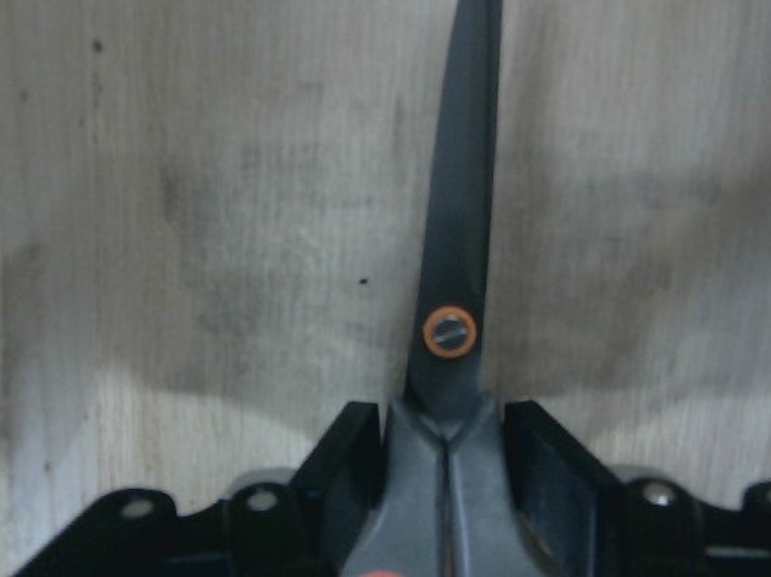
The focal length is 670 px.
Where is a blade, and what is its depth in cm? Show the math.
Location: (441, 388)
Edge pixels: (433, 166), (492, 170)
Apparent size = √((492 - 433)² + (170 - 166)²) = 59 px
True size ≈ 1.2 cm
Distance from the camera = focal length · true size / apparent size = 670 · 1.2 / 59 = 13.6 cm
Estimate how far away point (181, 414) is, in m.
0.153
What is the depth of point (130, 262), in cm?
14.8
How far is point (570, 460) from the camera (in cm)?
11.2
